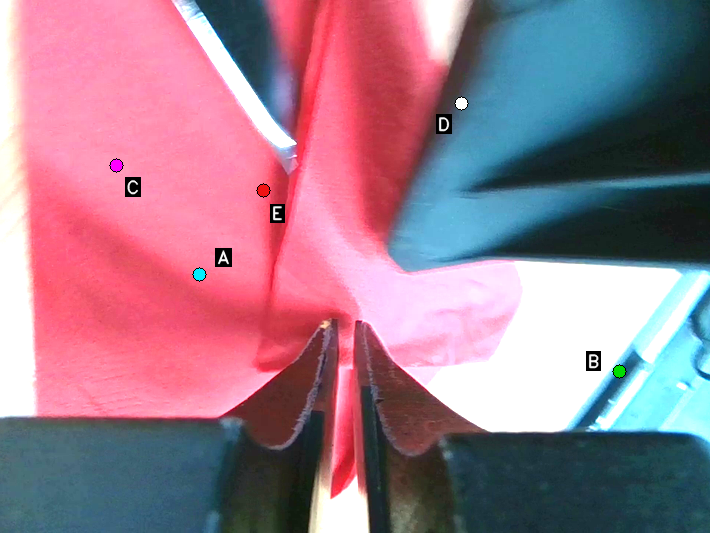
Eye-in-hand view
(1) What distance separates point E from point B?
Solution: Around 0.305 m.
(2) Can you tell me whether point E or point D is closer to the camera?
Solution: That would be point D.
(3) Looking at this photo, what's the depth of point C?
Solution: Somewhere near 0.103 m.
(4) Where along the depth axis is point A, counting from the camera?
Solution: Looks like 0.123 m.
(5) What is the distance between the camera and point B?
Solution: It's 0.331 m away.
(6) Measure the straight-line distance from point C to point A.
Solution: Roughly 0.033 m in a straight line.
